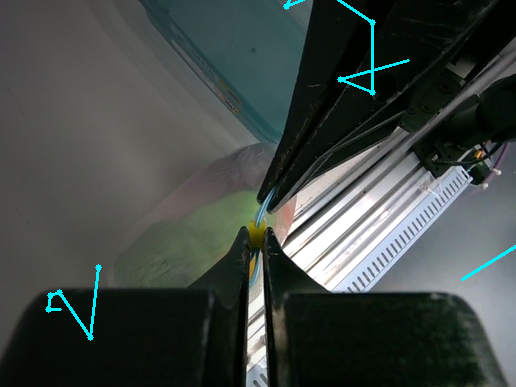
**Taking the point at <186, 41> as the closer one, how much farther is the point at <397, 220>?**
around 130 mm

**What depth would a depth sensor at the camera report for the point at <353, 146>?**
around 150 mm

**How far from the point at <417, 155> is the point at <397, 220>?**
around 124 mm

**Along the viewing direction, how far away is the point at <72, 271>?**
around 369 mm

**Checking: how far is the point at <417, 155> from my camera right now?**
around 527 mm

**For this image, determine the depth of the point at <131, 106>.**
around 417 mm

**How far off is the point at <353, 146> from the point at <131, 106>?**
around 357 mm

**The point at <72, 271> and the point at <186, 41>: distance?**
around 300 mm

